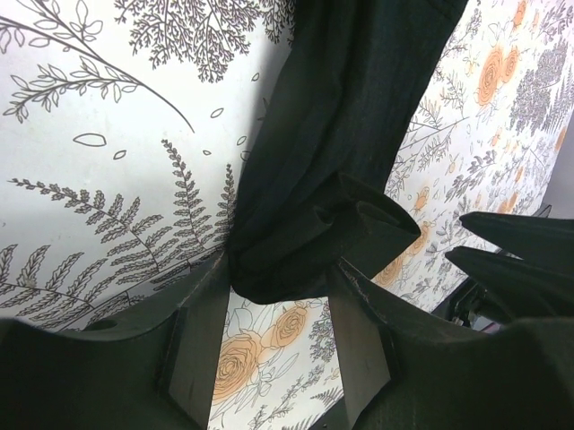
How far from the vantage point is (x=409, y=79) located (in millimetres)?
184

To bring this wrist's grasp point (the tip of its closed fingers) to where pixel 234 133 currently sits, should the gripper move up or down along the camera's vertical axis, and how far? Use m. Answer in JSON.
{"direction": "up", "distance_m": 0.051}

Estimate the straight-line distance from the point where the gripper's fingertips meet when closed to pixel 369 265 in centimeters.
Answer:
4.8

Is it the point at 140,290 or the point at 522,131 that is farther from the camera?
the point at 522,131

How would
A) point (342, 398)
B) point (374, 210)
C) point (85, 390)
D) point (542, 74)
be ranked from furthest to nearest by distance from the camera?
point (542, 74), point (342, 398), point (374, 210), point (85, 390)

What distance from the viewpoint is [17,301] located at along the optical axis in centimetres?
10.3

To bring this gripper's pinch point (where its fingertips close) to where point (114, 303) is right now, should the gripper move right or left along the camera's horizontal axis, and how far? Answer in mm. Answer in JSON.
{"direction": "left", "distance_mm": 58}

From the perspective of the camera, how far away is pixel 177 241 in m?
0.133

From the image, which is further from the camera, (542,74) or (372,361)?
(542,74)

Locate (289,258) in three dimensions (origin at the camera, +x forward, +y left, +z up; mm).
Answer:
(146, -4, -17)

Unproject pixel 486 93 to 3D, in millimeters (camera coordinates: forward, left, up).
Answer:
(286, -170, 103)

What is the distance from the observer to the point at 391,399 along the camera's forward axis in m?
0.066

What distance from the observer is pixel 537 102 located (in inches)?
15.38

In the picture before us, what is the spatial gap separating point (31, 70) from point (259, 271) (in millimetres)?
102

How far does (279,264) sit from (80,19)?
10.5cm

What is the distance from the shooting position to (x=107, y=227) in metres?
0.114

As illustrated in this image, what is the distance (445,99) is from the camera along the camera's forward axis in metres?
0.241

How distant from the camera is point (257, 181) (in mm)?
145

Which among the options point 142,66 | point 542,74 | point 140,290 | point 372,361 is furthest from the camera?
point 542,74

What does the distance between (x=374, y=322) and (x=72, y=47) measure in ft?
0.337

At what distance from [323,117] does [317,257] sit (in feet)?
0.195

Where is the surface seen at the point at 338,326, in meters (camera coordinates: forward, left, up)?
(0.118, -0.020, -0.036)

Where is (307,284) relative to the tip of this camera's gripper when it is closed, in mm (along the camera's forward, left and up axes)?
(0, -13, -10)

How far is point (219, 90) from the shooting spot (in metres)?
0.125

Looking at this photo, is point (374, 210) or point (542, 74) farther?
point (542, 74)

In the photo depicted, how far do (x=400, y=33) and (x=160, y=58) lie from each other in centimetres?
11.8

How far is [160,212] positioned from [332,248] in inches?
2.56
